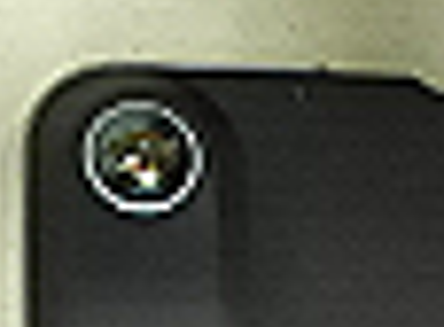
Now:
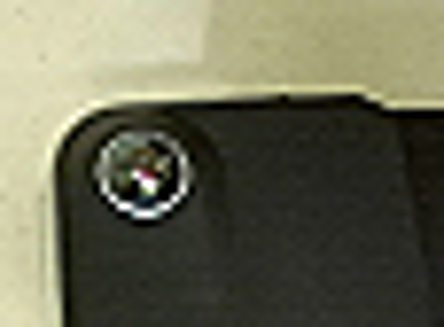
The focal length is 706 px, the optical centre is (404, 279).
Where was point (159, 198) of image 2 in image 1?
[158, 191]
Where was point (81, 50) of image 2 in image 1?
out of view
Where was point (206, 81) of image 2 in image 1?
[213, 20]
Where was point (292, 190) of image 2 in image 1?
[323, 192]
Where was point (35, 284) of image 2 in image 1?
out of view
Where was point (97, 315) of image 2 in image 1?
out of view
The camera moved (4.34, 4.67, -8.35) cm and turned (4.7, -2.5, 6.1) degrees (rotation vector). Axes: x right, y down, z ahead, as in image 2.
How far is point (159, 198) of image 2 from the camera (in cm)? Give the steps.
Match in image 1: (158, 191)
Lens distortion: small
Corrected for the turn = (158, 191) rotated by (-4.7, 2.5, -6.1) degrees = (188, 275)
Shift in y = 275 - 198 = 77 px
Pixels from centre = 275 - 279 = -4 px
Depth = (focal length * move down - pixels from centre * move ahead) / shift = (706 * 4.67 - (-4) * (-8.35)) / 77 = (3297.02 - 33.4) / 77 = 3263.62 / 77 = 42.4 cm
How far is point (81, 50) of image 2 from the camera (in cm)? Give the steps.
Match in image 1: out of view, so can't triangulate
Depth by eye ≈ 72.4 cm
